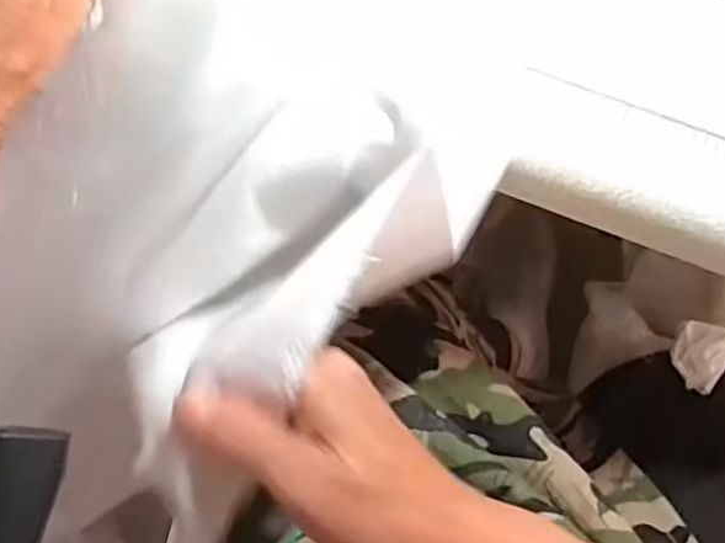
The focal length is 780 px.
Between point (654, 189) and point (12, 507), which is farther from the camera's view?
point (654, 189)

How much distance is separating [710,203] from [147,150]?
23.4 cm

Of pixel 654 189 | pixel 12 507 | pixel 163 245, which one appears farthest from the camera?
pixel 163 245

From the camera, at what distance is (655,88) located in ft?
1.061

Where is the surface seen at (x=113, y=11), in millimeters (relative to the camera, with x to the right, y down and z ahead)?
(-104, -108, 350)

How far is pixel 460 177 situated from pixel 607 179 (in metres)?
0.062

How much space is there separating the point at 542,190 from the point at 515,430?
0.173 meters

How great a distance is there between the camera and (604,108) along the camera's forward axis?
0.326 m

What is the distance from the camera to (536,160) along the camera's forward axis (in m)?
0.329

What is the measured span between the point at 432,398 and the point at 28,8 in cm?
29.7

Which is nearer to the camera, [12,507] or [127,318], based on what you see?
[12,507]

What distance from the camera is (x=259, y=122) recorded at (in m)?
0.335

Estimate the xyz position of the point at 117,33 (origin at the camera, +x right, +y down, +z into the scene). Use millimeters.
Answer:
(-101, -98, 345)

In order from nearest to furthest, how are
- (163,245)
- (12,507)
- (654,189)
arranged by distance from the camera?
1. (12,507)
2. (654,189)
3. (163,245)

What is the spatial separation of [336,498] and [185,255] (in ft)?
0.497

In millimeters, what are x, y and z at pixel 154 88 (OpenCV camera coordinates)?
(-84, -74, 335)

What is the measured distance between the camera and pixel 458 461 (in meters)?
0.426

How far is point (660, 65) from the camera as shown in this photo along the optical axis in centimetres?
32.6

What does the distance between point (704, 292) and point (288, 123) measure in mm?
297

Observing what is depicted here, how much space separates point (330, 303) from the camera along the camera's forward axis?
10.68 inches

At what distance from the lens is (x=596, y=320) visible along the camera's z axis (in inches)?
31.63

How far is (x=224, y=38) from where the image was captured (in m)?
0.346
